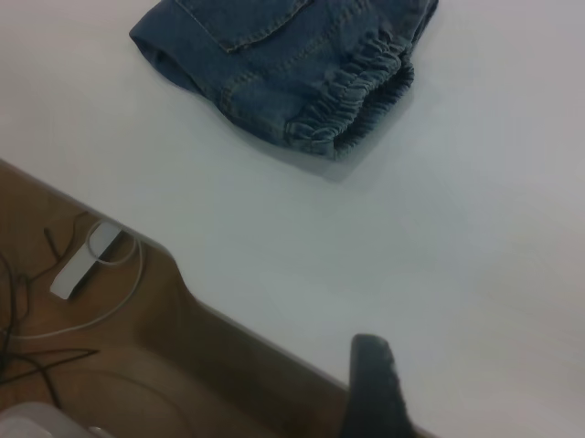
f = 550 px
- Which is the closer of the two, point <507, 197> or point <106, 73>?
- Point <507, 197>.
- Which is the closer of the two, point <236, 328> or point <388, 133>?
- Point <236, 328>.
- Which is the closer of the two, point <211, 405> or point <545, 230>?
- Point <545, 230>.
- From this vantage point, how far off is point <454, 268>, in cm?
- 42.3 cm.
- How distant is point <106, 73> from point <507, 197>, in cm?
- 39.3 cm.
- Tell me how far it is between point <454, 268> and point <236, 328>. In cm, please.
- 17.2 cm.
